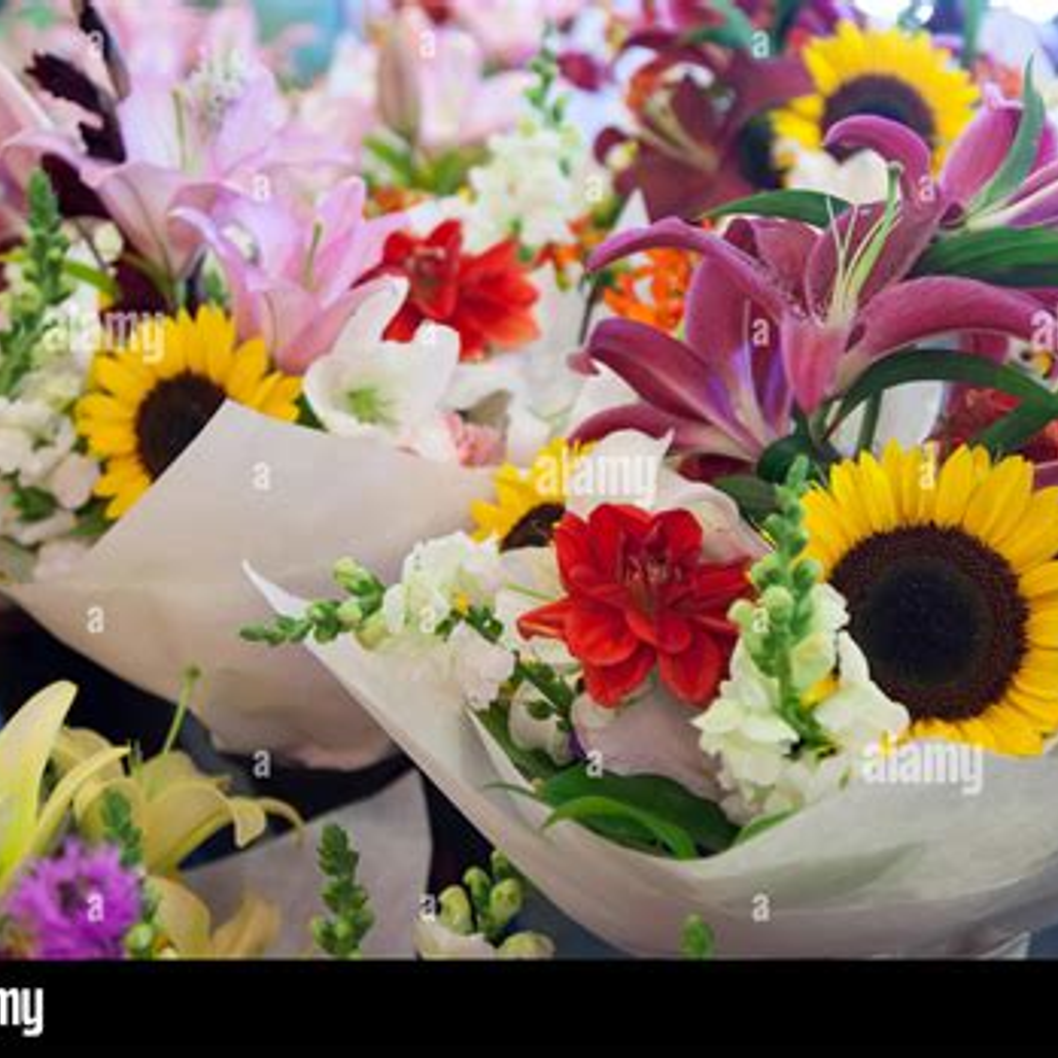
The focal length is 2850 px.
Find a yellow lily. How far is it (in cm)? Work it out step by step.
Pixel: (165, 801)
Edge pixels: (56, 764), (299, 825)
Span in the image = sqrt((299 - 56)^2 + (825 - 764)^2) = 251 px
Actual span: about 10.8 cm
Depth = focal length * actual span / span in the image = 2850 * 10.8 / 251 = 122.6 cm
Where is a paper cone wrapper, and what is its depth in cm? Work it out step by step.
Pixel: (211, 594)
Edge pixels: (107, 667), (484, 472)
Span in the image = sqrt((484 - 107)^2 + (667 - 472)^2) = 424 px
Actual span: about 18.6 cm
Depth = focal length * actual span / span in the image = 2850 * 18.6 / 424 = 125.0 cm
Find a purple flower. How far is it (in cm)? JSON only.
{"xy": [864, 287], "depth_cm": 110.7}
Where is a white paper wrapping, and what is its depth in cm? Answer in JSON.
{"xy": [861, 831], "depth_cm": 105.4}
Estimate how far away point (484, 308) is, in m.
1.400
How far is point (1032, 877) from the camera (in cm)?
108.6
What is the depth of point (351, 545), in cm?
124.9
